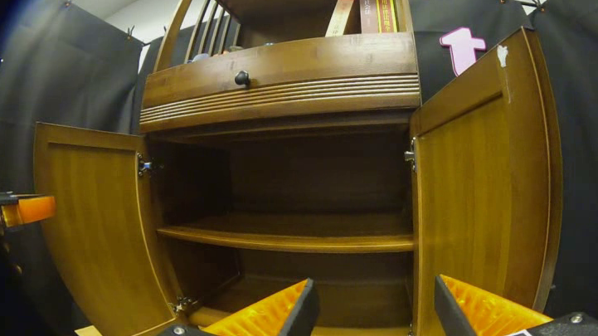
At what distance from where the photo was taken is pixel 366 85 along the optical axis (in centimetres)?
38.4

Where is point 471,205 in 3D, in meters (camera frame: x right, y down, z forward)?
(0.143, 0.038, 0.188)

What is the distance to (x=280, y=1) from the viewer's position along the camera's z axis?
811mm

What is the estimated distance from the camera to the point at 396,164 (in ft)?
2.570

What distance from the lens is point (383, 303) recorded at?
2.251 ft

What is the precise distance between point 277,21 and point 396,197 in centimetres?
87.9

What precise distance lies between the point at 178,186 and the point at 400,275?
0.769 meters

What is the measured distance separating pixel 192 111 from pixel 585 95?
122.2 centimetres

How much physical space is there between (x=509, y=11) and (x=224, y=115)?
1331mm

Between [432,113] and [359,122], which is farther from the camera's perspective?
[359,122]

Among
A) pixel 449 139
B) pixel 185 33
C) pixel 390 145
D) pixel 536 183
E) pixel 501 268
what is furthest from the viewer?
pixel 185 33

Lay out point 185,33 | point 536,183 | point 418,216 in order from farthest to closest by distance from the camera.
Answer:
point 185,33 → point 418,216 → point 536,183

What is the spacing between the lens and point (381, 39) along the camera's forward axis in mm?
385

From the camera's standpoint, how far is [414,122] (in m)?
0.359

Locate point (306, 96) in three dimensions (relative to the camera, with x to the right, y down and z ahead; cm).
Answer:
(0.9, -12.8, 41.0)

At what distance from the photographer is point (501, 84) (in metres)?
0.122

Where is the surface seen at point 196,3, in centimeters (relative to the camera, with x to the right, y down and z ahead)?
(-72.6, -110.3, 126.9)

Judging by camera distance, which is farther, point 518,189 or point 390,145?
point 390,145

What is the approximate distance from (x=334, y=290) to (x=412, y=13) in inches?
51.08

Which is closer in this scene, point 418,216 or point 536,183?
point 536,183

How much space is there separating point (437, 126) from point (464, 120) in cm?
7.9

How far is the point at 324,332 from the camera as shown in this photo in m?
0.557

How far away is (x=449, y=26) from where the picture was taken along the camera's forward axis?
2.755 feet
